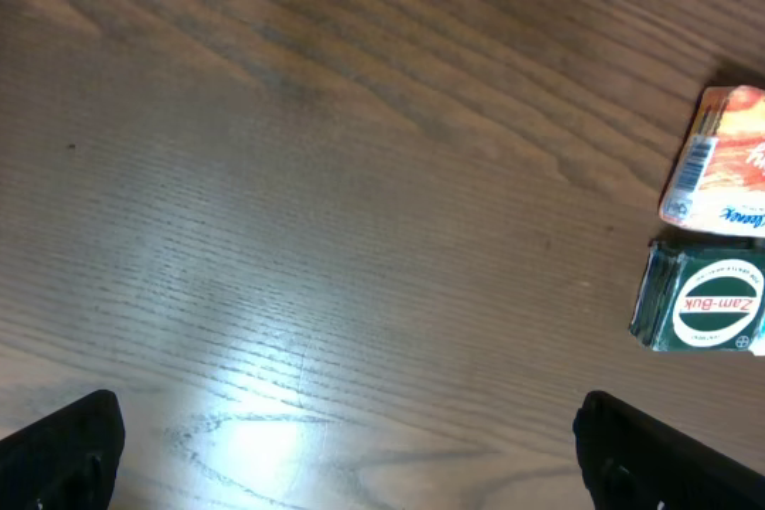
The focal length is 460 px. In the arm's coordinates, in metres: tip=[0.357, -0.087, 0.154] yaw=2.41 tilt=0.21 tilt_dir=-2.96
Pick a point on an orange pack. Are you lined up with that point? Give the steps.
Orange pack: at (724, 193)
Spot straight below the gripper: (304, 231)
Gap right in the picture ≈ 0.219 m
Gap up in the picture ≈ 0.025 m
Picture right, in the arm's axes = (cos(yaw), sin(yaw)) = (cos(2.41), sin(2.41)) = (-0.744, 0.668)
Picture up, in the arm's axes = (-sin(yaw), cos(yaw)) = (-0.668, -0.744)
Move = gap right · picture right + gap up · picture up = 0.219 · (-0.744, 0.668) + 0.025 · (-0.668, -0.744) = (-0.180, 0.128) m
Target = tip + move = (0.357, -0.087) + (-0.180, 0.128) = (0.177, 0.041) m
Length of the move = √((-0.180)² + 0.128²) = 0.221 m
Lined up (within 0.02 m)? 0.221 ≥ 0.02, so no
